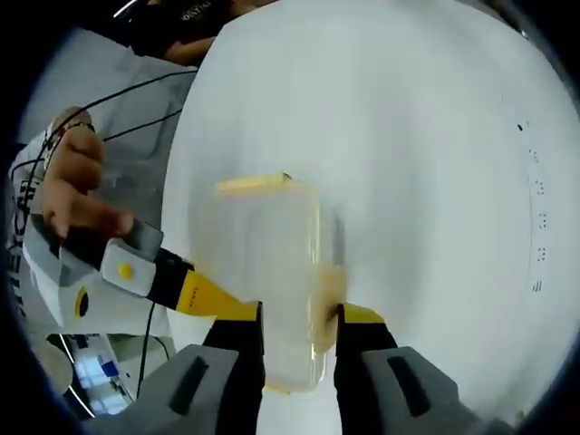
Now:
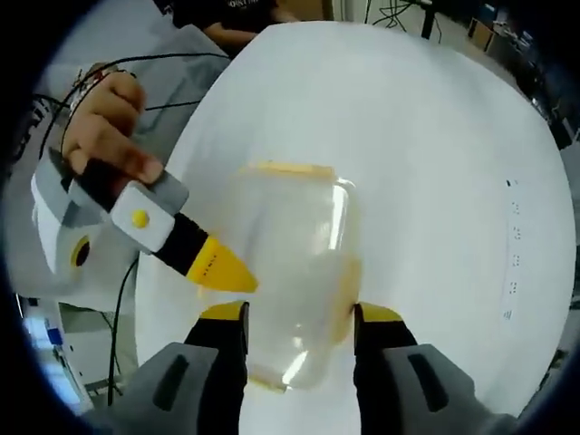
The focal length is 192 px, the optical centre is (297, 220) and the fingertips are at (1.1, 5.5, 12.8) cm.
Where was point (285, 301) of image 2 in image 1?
[276, 311]
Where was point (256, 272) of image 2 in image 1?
[244, 292]
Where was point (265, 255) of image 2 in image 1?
[253, 271]
